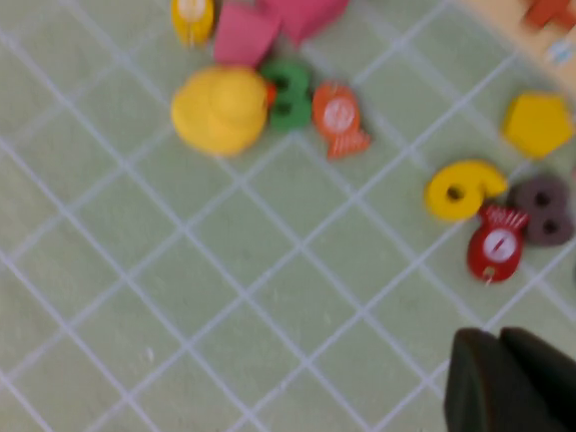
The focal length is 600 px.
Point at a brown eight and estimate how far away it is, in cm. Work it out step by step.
Position in the image: (541, 208)
Edge pixels: (528, 176), (561, 244)
Apparent size = √((561 - 528)² + (244 - 176)²) = 76 px
True size ≈ 3.9 cm
Depth = focal length · true size / apparent size = 600 · 3.9 / 76 = 30.8 cm
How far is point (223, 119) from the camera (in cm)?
30.4
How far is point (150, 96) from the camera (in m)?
0.33
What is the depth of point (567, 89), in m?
0.34
